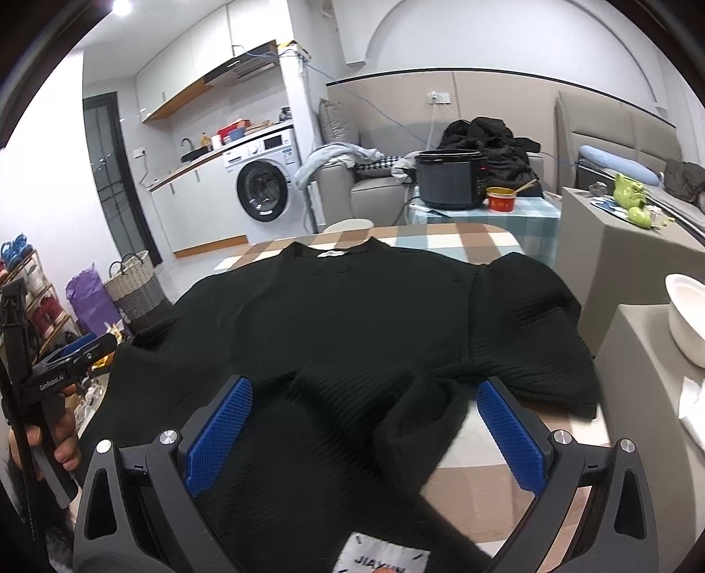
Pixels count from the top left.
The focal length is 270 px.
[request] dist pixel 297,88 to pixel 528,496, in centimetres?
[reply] Approximately 204.3cm
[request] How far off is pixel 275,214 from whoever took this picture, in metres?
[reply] Approximately 1.797m
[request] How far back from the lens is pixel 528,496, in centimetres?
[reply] Approximately 12.7cm
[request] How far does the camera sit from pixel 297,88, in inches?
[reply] Approximately 51.9in
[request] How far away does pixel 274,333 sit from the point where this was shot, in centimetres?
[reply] Approximately 32.1cm
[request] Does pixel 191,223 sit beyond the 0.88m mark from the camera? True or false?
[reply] True
